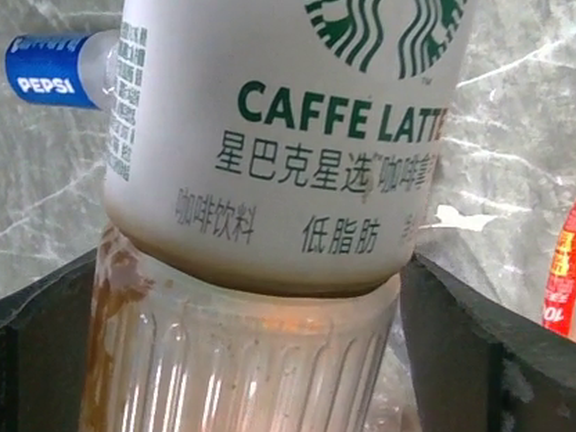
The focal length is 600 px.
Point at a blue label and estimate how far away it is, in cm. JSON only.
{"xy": [40, 56], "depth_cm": 43.5}
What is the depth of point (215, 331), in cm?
9.2
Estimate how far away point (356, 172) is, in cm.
8.8
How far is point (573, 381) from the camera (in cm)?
7.1
